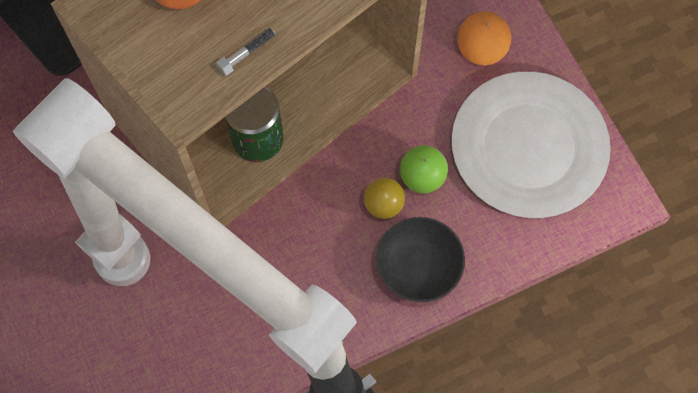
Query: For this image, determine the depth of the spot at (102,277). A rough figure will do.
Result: Around 1.5 m.
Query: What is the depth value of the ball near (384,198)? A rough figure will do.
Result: Looks like 1.5 m.
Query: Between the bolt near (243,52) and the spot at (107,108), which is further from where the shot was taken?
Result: the spot at (107,108)
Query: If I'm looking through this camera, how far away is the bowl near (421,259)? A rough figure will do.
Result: That's 1.5 m.
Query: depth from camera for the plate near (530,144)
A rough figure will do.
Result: Its depth is about 1.5 m.
